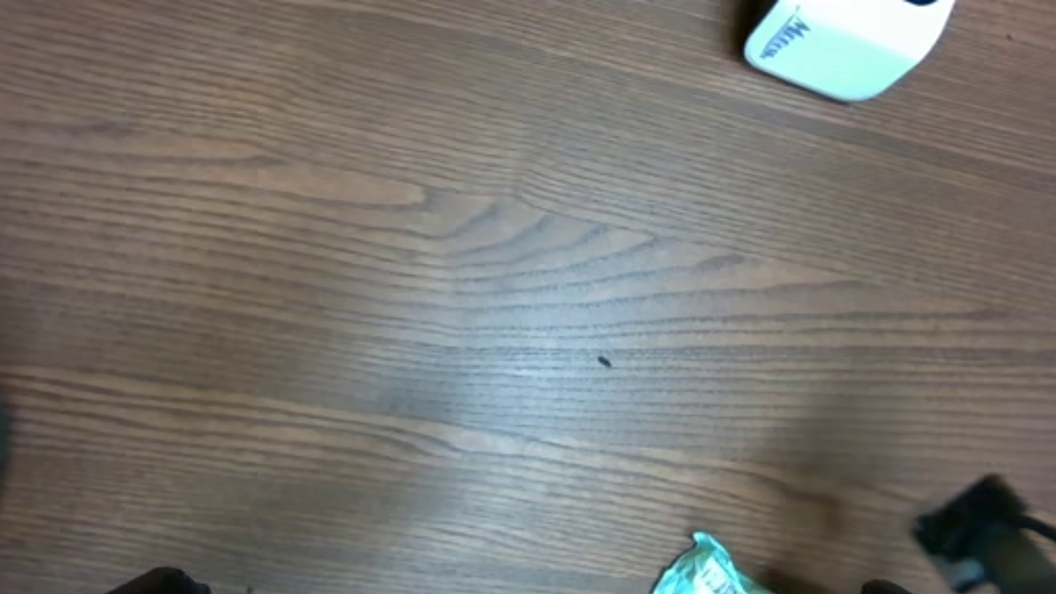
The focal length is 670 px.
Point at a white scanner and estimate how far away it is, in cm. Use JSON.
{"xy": [840, 48], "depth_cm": 35.8}
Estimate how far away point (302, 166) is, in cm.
34.3
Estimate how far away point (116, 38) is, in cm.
32.7
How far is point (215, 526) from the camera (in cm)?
33.3
